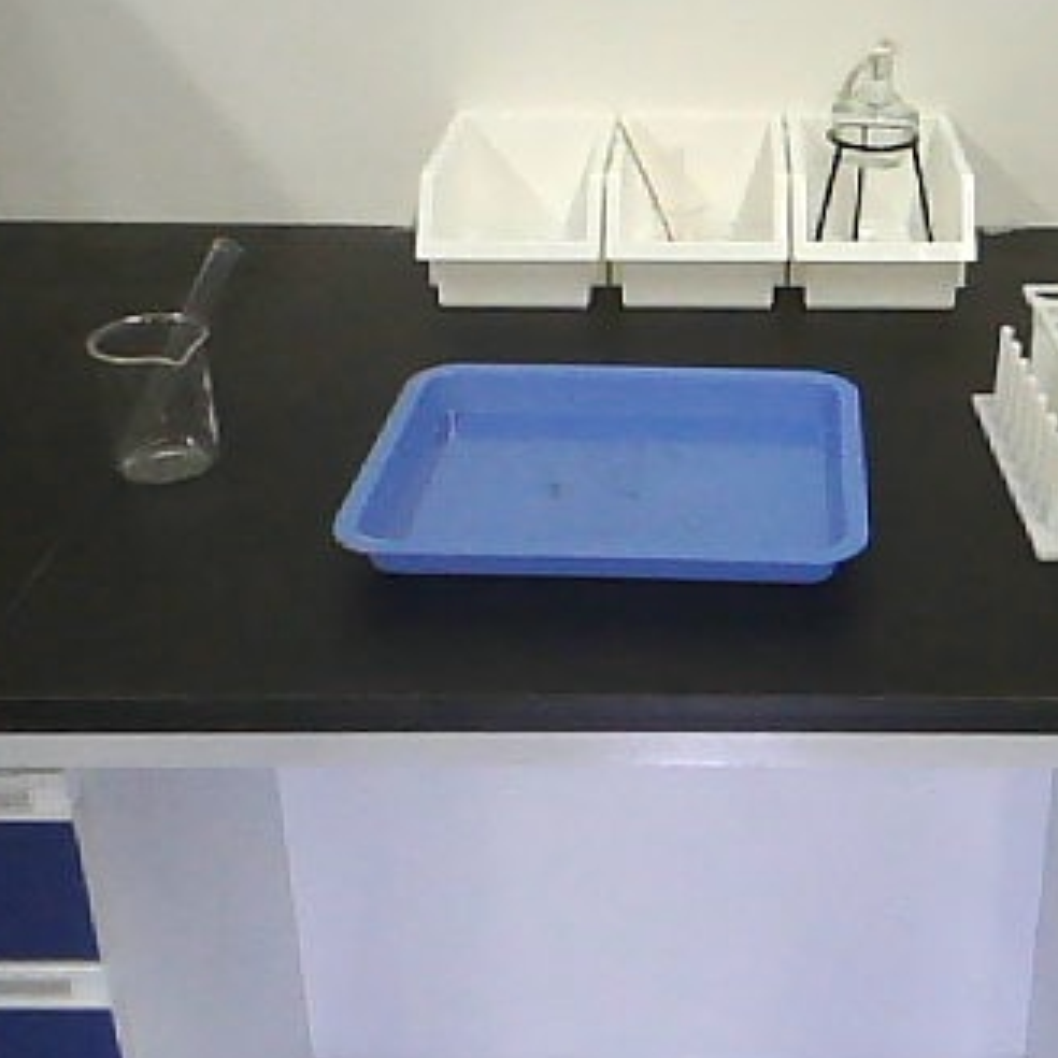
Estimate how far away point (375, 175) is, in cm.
155.3
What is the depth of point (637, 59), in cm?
150.3
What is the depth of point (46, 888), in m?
1.02
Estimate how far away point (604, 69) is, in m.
1.51
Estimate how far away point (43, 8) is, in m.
1.52
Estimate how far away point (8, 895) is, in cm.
101.9
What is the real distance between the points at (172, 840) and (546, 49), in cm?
78.6
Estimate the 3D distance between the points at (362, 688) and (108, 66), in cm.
87.6
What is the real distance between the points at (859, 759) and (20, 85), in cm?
103.0
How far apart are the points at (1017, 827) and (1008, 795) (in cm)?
4.1
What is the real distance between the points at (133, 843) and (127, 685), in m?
0.14
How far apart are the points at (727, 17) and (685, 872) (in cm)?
79.4
